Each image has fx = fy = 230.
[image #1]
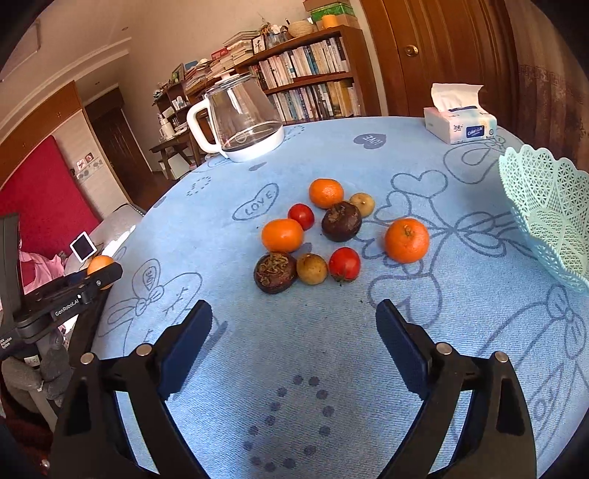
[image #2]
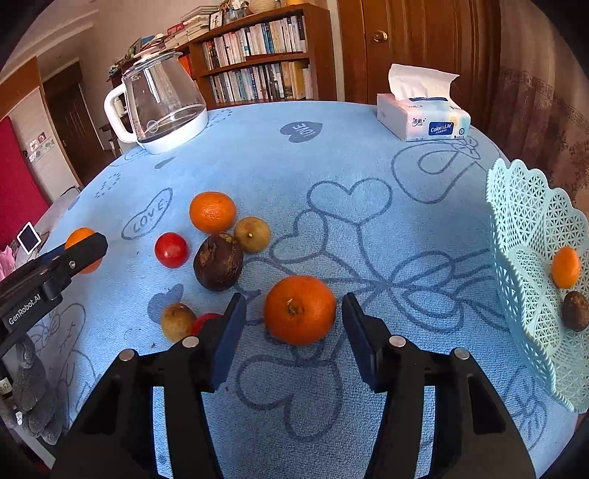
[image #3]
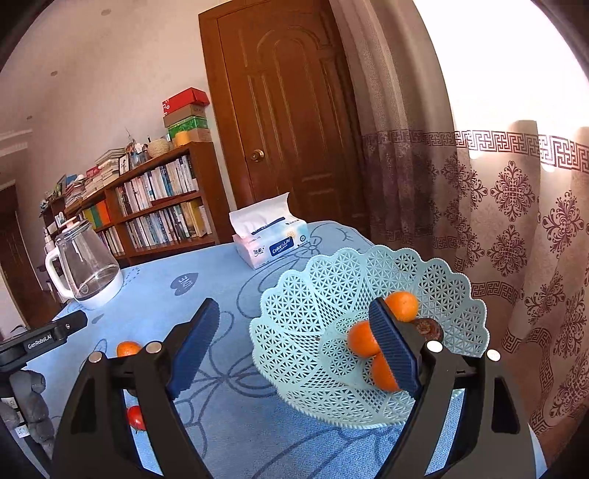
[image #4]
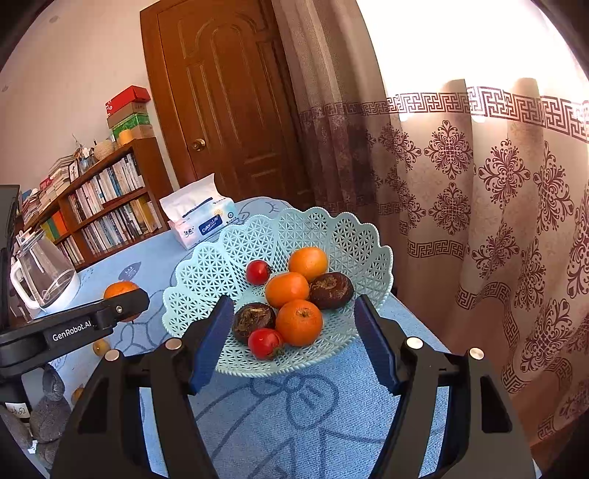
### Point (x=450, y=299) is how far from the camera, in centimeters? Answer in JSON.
{"answer_cm": 57.6}

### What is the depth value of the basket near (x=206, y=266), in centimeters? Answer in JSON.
{"answer_cm": 25.2}

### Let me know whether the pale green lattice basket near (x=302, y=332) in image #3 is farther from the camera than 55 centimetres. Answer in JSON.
{"answer": false}

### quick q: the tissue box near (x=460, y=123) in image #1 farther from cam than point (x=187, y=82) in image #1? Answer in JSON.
{"answer": false}

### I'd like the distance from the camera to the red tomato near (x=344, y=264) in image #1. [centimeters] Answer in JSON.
{"answer_cm": 17.4}

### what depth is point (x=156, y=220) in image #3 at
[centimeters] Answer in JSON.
{"answer_cm": 125.2}

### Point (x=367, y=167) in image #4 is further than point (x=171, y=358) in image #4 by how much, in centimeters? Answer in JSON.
{"answer_cm": 75.3}

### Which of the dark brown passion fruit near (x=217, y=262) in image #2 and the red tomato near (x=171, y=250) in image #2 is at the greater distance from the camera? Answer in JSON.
{"answer": "red tomato"}

